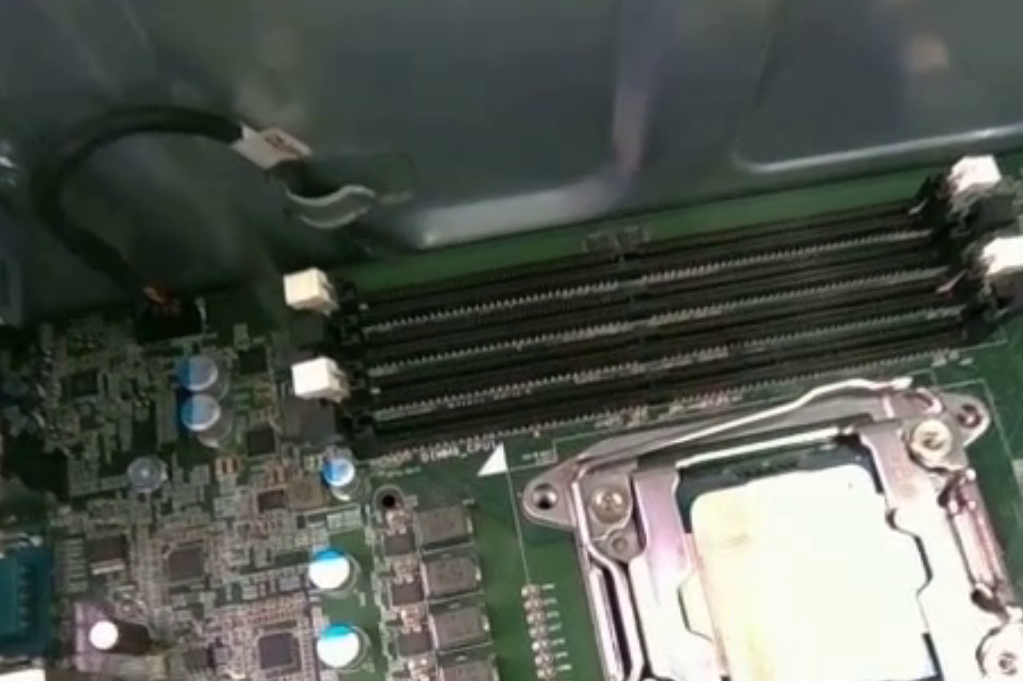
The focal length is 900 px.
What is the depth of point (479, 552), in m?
0.19
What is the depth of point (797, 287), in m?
0.20
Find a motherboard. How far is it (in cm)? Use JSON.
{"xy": [792, 484], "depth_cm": 18.2}
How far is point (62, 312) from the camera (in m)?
0.20
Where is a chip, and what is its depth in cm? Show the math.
Pixel: (438, 525)
Edge pixels: (416, 531), (471, 520)
Apparent size = √((471 − 416)² + (531 − 520)²) = 56 px
True size ≈ 1.1 cm
Depth = focal length × true size ÷ apparent size = 900 × 1.1 ÷ 56 = 17.7 cm
